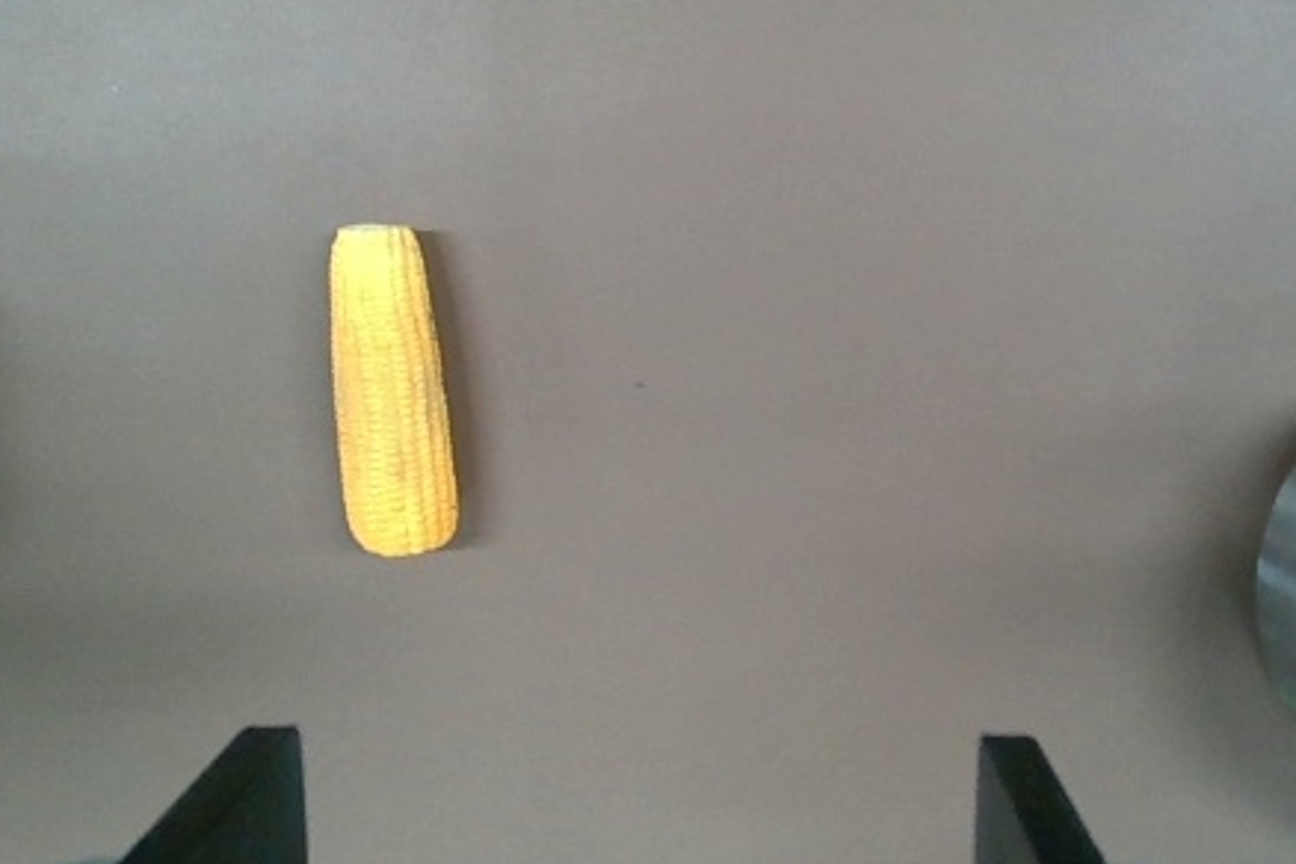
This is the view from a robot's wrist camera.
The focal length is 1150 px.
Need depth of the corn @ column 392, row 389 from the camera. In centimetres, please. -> Close to 51.5 cm.
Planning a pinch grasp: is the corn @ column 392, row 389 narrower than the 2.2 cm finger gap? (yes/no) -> No
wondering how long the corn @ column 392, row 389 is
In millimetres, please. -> It's about 152 mm long.
